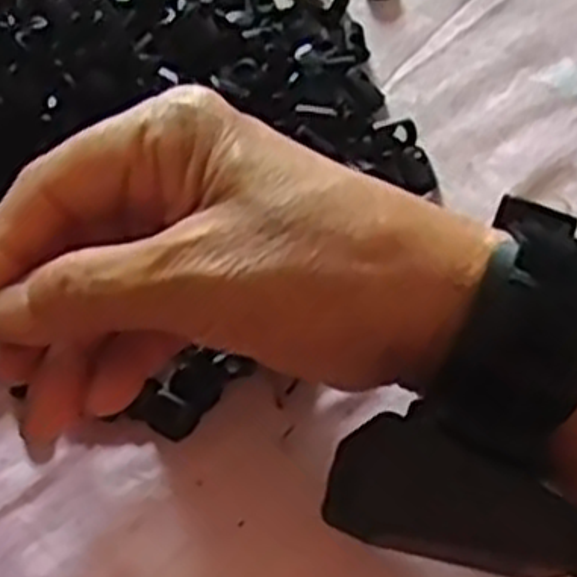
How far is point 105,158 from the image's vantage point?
0.28 metres

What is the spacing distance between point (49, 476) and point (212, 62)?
0.15 metres

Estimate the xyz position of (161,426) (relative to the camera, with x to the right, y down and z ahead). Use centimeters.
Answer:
(-4.0, 4.3, 32.8)

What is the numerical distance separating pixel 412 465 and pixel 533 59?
0.569 ft

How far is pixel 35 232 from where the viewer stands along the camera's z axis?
28.2 cm

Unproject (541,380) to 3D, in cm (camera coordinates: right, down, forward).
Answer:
(6.4, 2.3, 26.6)

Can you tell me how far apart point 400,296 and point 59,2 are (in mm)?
183

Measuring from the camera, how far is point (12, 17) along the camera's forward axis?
37.3cm

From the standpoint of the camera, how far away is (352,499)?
28.6cm

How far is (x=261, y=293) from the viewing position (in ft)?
0.86

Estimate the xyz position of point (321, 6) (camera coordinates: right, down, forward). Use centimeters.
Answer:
(1.2, -9.9, 38.9)

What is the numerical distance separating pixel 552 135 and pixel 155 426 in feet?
0.56

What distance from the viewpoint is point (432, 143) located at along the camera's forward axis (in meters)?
0.37

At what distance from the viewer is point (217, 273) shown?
0.26 metres

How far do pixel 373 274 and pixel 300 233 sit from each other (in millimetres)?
20

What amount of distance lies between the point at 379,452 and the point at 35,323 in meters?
0.10

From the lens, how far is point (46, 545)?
1.017 ft

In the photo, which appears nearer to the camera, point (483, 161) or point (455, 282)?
point (455, 282)

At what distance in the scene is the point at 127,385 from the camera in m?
0.30
